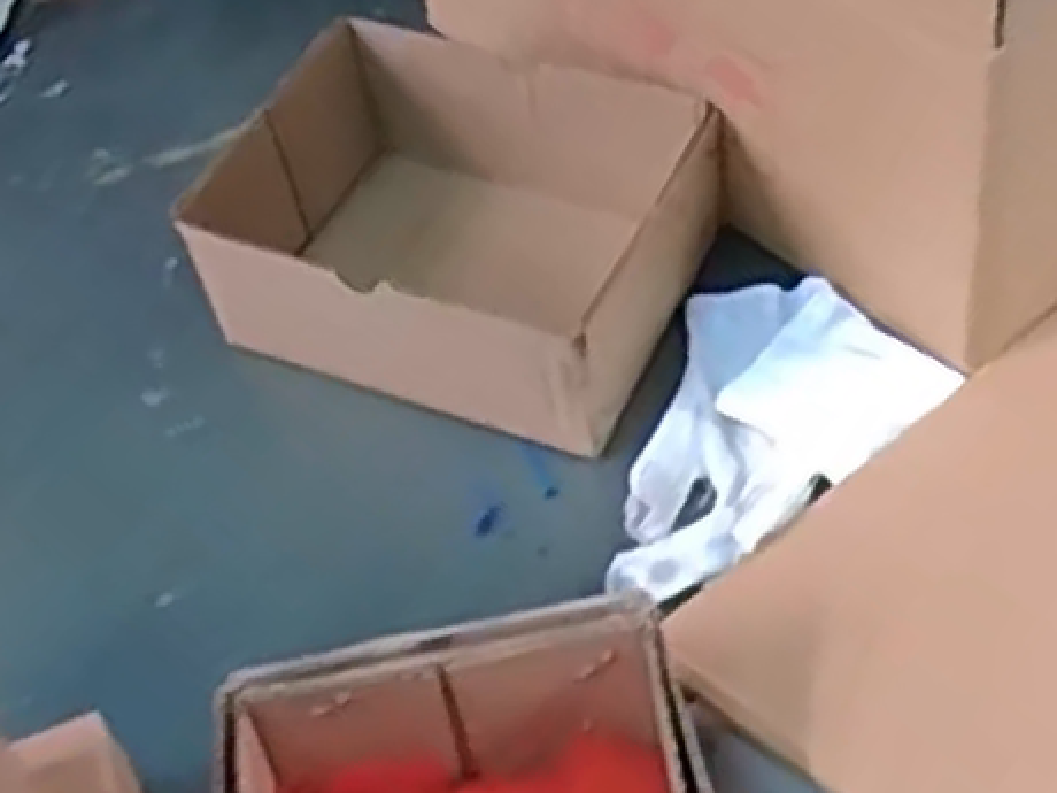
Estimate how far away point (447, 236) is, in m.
0.67
